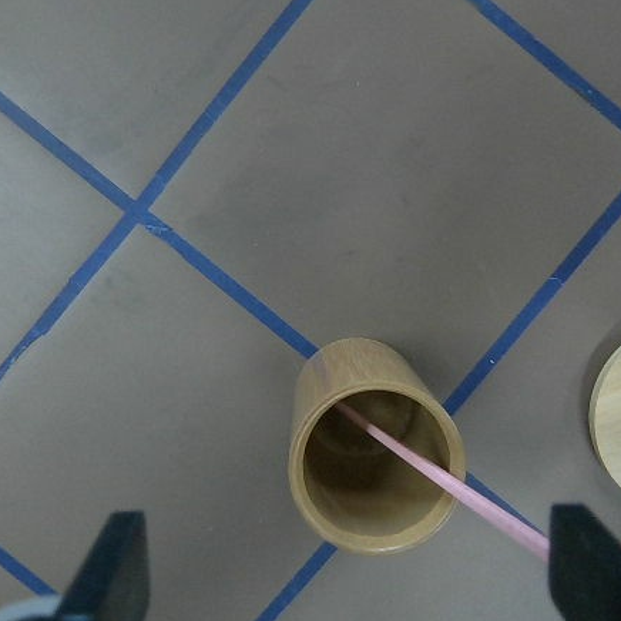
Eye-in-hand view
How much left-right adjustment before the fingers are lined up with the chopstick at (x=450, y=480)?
Probably 5.8 cm right.
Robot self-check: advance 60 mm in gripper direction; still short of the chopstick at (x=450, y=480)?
yes
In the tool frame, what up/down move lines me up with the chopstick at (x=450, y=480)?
Shift 4.3 cm down.
